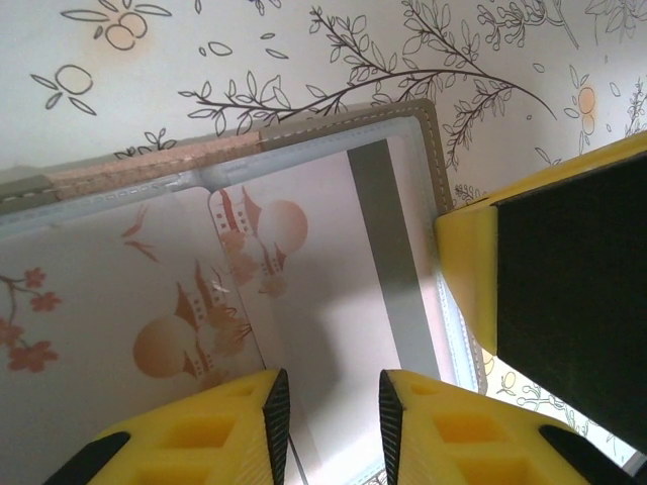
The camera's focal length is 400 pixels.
State whether the printed card at (x=201, y=322) appears left or right of the gripper. Return JSON.
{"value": "left"}
